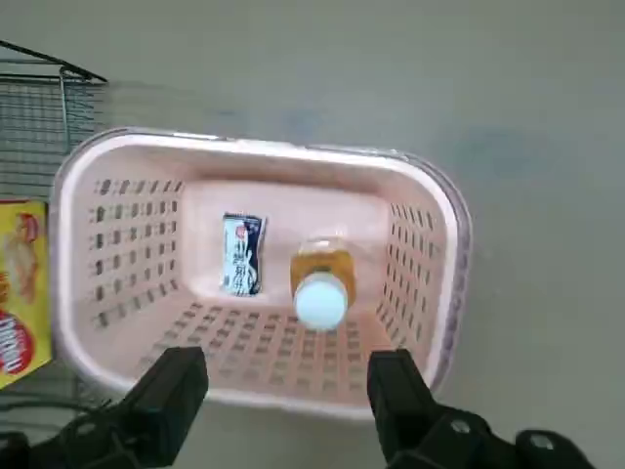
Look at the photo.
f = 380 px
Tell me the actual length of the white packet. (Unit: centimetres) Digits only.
9.1
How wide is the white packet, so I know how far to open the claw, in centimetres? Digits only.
4.1
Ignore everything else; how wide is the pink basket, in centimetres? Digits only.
20.0
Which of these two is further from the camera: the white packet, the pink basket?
white packet
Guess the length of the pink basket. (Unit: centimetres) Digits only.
29.6
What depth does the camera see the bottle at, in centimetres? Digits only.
27.7
